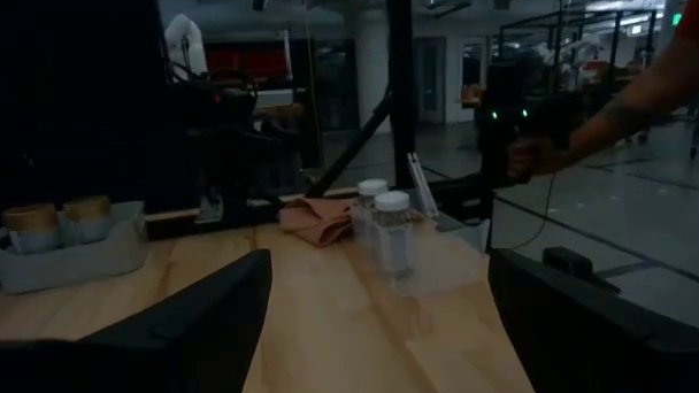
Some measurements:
Question: Answer this for the image: the spot at (220, 334) closer to the camera than the spot at (444, 97)?
Answer: yep

Question: Please tell me the depth of the spot at (179, 267) as seen from the camera. Use cm. Just the number.
Answer: 59.3

Question: Distance between the spot at (240, 313) and the spot at (220, 334) please
Use cm. Just the number.
Answer: 1.0

Question: What's the camera's distance to the spot at (316, 30)? Use cm. Just the number.
Answer: 494.0

Question: What's the depth of the spot at (216, 89) in this frame? Use cm. Just the number.
Answer: 62.6

